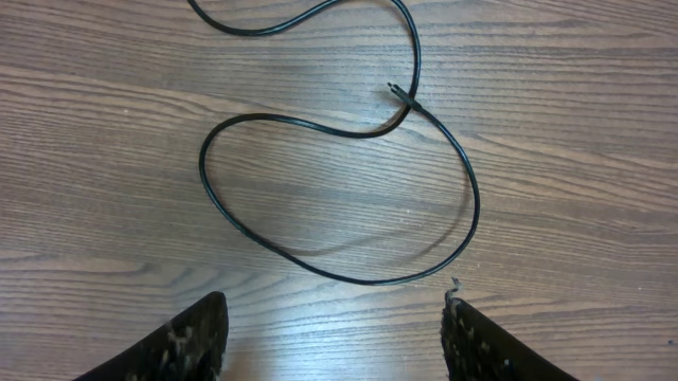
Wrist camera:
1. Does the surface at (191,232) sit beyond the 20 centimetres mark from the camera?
yes
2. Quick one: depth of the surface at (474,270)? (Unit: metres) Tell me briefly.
From the lens, the surface at (474,270) is about 0.361 metres away.
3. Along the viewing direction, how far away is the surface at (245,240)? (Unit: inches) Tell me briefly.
The surface at (245,240) sits 13.0 inches from the camera.
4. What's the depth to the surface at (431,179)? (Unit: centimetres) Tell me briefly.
The range from the camera to the surface at (431,179) is 33.9 centimetres.
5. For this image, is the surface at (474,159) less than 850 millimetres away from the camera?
yes
